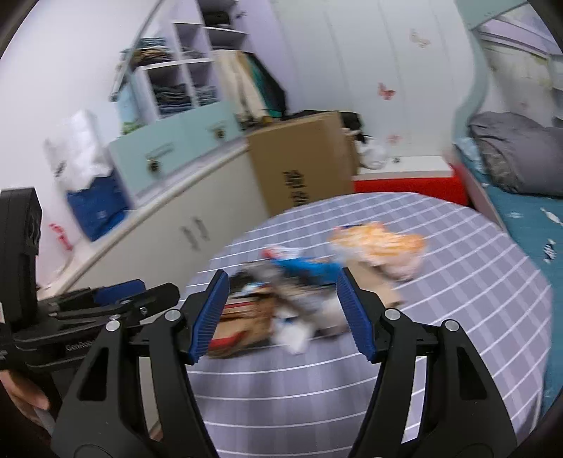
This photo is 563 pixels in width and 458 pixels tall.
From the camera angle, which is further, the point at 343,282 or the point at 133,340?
the point at 343,282

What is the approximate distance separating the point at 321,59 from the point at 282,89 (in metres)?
0.387

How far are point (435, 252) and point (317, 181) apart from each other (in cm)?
82.3

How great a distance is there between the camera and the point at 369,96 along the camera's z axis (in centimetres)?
127.5

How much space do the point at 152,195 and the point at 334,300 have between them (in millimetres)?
842

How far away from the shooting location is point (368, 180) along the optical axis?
1.288m

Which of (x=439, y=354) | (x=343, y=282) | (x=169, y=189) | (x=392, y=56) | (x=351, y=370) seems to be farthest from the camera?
(x=392, y=56)

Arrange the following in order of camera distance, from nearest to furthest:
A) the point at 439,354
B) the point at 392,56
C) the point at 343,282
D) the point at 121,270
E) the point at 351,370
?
the point at 439,354 → the point at 343,282 → the point at 351,370 → the point at 121,270 → the point at 392,56

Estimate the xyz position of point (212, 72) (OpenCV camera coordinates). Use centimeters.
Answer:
(-41.6, -85.5, 103.1)

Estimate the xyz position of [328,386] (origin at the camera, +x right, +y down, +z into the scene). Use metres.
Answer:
(0.044, 0.164, 0.159)

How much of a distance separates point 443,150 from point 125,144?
189.2 cm

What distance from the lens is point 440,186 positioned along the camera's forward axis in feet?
3.504

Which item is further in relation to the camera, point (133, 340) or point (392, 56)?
point (392, 56)

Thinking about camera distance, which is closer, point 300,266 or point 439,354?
point 439,354

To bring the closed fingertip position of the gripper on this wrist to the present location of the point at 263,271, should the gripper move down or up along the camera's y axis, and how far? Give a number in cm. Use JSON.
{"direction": "down", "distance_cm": 2.1}

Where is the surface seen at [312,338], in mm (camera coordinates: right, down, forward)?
(33, 136, 214)

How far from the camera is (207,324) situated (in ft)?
0.257

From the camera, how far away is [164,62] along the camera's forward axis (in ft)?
2.486

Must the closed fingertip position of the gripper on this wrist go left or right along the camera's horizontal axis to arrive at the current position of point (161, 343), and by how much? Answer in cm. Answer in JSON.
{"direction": "left", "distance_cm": 4.3}

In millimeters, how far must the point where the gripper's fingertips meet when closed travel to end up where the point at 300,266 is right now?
92

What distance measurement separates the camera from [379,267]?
24.5 cm

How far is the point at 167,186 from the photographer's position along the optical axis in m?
0.834

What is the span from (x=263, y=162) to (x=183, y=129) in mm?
445

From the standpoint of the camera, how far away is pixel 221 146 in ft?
3.572

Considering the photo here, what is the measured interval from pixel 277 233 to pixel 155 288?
0.310 metres

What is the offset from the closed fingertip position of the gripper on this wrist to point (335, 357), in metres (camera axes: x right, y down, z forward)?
(0.053, 0.109, 0.057)

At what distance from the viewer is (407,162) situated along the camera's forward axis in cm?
127.7
